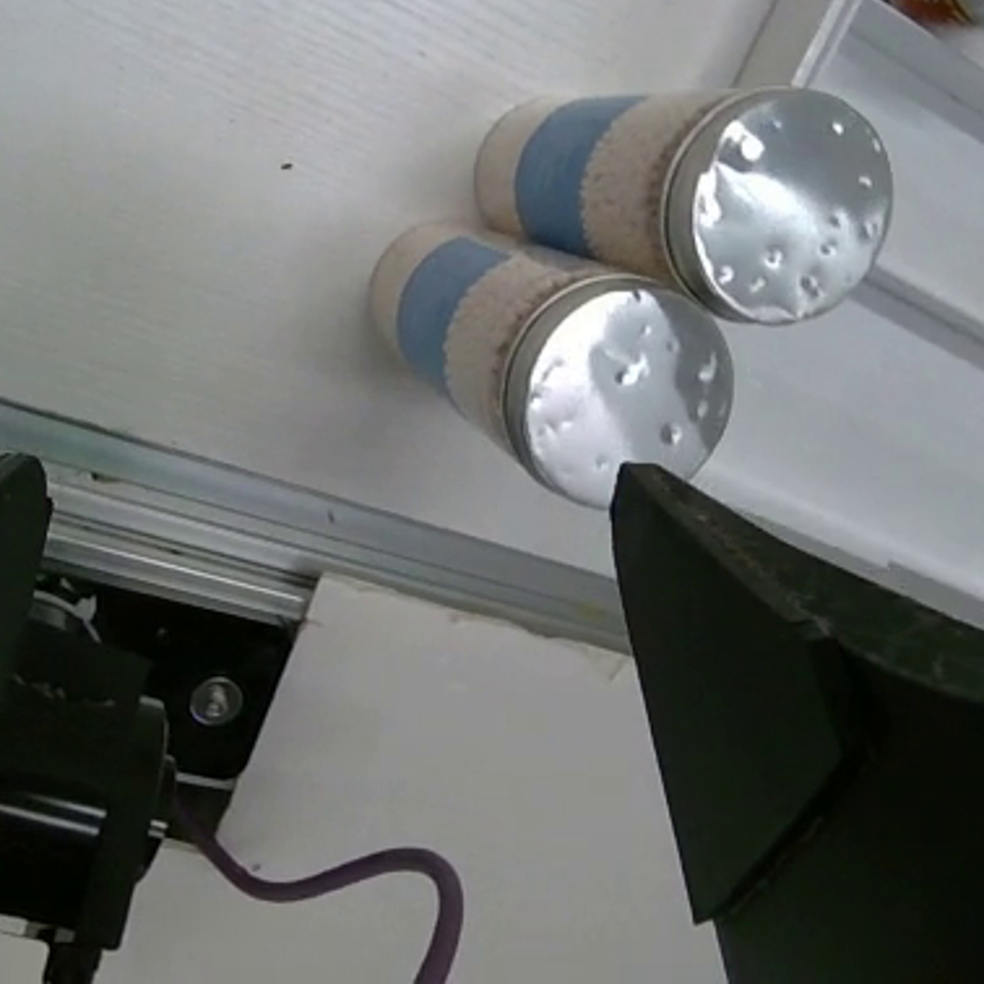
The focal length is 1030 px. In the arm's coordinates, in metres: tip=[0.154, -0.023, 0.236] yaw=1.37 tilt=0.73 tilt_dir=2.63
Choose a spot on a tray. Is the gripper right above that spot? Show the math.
Tray: pixel (920, 436)
Spot straight below the gripper: (179, 293)
Offset right in the image ≈ 0.320 m
Offset up in the image ≈ -0.070 m
Image right, in the arm's axes = (cos(yaw), sin(yaw)) = (cos(1.37), sin(1.37)) = (0.199, 0.980)
Image up, in the arm's axes = (-sin(yaw), cos(yaw)) = (-0.980, 0.199)
Move = offset right × image right + offset up × image up = 0.320 × (0.199, 0.980) + (-0.070) × (-0.980, 0.199) = (0.132, 0.300) m
Target = tip + move = (0.154, -0.023) + (0.132, 0.300) = (0.286, 0.277) m
Length of the move = √(0.132² + 0.300²) = 0.328 m
Lined up (within 0.02 m)? 0.328 ≥ 0.02, so no
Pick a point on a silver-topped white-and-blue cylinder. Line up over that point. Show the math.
Silver-topped white-and-blue cylinder: pixel (748, 201)
Spot straight below the gripper: (179, 293)
Offset right in the image ≈ 0.120 m
Offset up in the image ≈ 0.038 m
Image right, in the arm's axes = (cos(yaw), sin(yaw)) = (cos(1.37), sin(1.37)) = (0.199, 0.980)
Image up, in the arm's axes = (-sin(yaw), cos(yaw)) = (-0.980, 0.199)
Move = offset right × image right + offset up × image up = 0.120 × (0.199, 0.980) + 0.038 × (-0.980, 0.199) = (-0.013, 0.125) m
Target = tip + move = (0.154, -0.023) + (-0.013, 0.125) = (0.141, 0.102) m
Length of the move = √((-0.013)² + 0.125²) = 0.126 m
Lined up already (within 0.02 m)? 0.126 ≥ 0.02, so no
